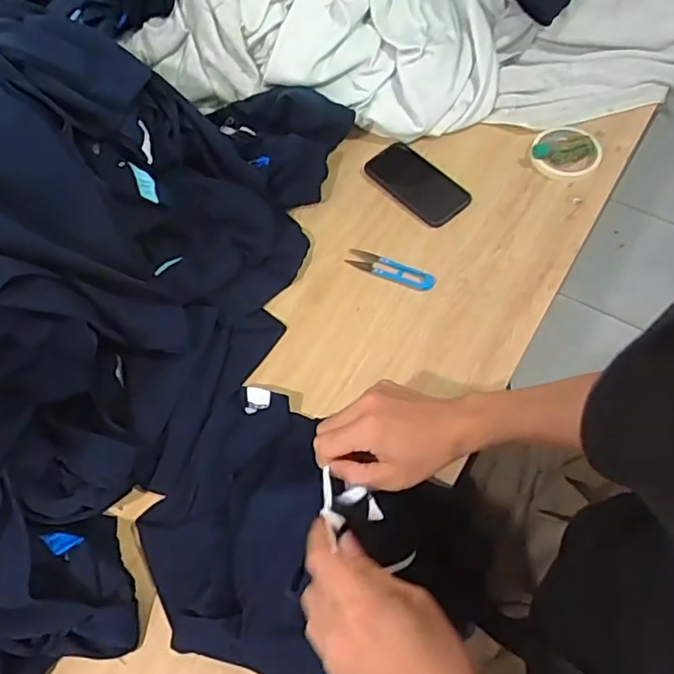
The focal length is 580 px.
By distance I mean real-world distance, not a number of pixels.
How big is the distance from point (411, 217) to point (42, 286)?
475mm

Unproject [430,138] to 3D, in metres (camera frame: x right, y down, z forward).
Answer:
(0.139, -0.296, 0.864)

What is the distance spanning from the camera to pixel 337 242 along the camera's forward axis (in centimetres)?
79.7

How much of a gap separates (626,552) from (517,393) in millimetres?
163

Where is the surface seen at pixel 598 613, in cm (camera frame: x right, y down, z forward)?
(21.7, 22.9, 48.1)

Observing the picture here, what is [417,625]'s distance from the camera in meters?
0.375

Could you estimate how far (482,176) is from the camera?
0.833m

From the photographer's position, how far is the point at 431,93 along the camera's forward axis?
2.785ft

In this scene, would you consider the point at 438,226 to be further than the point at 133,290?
Yes

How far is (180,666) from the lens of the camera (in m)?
0.559

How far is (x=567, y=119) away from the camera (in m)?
0.866

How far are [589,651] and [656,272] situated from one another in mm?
1455

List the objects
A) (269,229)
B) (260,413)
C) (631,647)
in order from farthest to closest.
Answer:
(269,229) → (260,413) → (631,647)

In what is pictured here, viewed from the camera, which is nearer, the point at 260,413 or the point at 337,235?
the point at 260,413

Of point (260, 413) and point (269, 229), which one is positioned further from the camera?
point (269, 229)

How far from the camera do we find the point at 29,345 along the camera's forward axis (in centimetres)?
52.9

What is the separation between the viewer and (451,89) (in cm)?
85.1

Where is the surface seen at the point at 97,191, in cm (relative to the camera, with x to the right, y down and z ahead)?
(-24.7, -15.0, 59.9)

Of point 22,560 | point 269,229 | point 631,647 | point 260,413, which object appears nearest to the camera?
point 631,647

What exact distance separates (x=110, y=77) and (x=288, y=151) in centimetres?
24.3

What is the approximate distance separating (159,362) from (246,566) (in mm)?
253

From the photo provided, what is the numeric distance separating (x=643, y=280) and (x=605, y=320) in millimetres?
201

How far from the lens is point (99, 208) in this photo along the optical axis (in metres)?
0.601
